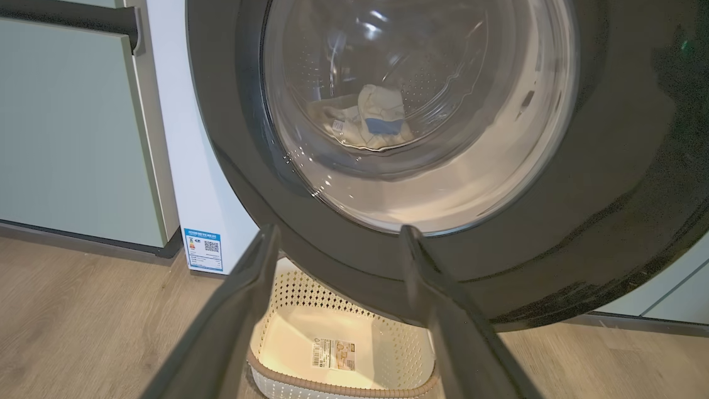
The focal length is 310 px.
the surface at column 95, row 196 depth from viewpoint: 49.9 cm
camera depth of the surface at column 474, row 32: 36.0 cm
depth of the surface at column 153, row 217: 52.8 cm
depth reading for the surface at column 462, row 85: 40.0 cm
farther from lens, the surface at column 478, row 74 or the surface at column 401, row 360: the surface at column 401, row 360
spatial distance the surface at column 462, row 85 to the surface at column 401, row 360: 45.6 cm
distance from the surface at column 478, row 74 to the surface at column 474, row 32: 5.2 cm
